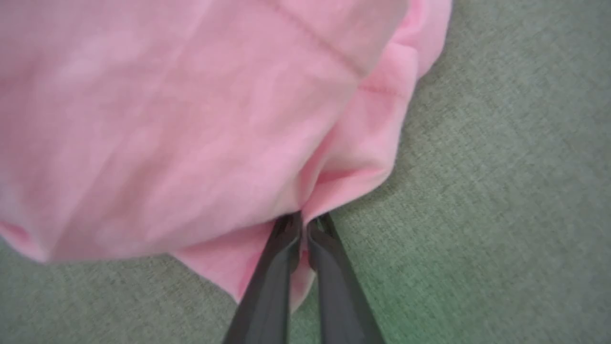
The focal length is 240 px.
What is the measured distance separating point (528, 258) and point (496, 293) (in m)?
0.023

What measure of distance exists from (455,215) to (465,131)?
0.040 m

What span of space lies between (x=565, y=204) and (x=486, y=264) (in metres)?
0.054

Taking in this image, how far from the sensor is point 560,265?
0.341ft

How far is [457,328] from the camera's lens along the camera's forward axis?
0.097 metres

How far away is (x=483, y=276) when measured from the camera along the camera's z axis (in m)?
0.100

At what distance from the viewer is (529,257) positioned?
10.3 cm

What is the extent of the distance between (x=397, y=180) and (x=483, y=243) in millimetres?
48

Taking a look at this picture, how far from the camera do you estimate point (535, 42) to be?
0.385 ft

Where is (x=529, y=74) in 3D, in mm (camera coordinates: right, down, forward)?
(117, -49, 116)

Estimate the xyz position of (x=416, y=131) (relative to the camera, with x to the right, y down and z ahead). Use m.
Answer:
(0.052, -0.018, 0.108)

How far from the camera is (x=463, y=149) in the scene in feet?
0.355

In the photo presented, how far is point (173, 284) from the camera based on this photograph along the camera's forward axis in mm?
99

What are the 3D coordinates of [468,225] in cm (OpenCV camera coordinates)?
(7.4, 2.5, 10.3)

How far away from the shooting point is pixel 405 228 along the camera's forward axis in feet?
0.331

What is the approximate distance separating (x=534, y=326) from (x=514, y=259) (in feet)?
0.103

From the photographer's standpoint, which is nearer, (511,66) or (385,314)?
(385,314)

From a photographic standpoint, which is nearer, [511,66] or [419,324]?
[419,324]

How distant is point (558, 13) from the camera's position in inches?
4.69
